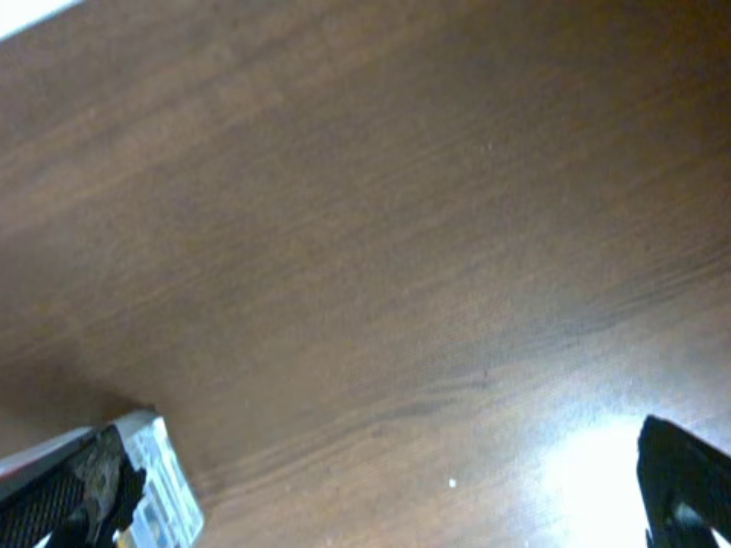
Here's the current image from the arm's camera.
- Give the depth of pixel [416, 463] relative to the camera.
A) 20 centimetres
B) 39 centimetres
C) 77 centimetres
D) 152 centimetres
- B)
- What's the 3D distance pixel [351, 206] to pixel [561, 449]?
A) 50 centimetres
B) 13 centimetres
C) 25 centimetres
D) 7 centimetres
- C)
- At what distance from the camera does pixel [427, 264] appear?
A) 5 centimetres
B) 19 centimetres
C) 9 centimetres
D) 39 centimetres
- D)
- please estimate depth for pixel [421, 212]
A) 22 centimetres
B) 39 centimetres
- B)
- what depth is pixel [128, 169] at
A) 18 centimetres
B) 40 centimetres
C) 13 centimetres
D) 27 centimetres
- B)
